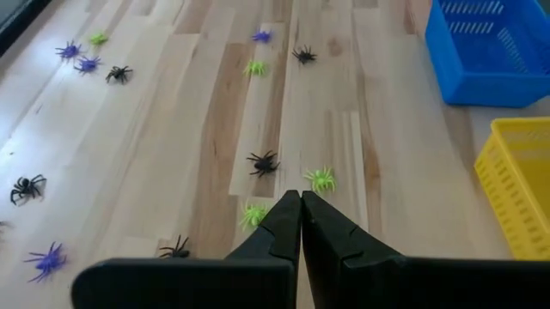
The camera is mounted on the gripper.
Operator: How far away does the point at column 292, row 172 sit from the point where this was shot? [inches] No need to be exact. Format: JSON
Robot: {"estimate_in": 11}
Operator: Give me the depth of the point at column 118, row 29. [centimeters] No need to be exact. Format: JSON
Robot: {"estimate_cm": 42}
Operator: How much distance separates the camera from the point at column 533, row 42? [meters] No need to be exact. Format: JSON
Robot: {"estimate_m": 0.32}
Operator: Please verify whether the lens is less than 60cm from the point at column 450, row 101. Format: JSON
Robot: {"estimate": true}
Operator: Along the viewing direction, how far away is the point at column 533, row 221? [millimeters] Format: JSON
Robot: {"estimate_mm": 199}
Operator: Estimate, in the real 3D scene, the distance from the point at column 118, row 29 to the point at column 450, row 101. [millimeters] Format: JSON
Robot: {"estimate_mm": 473}
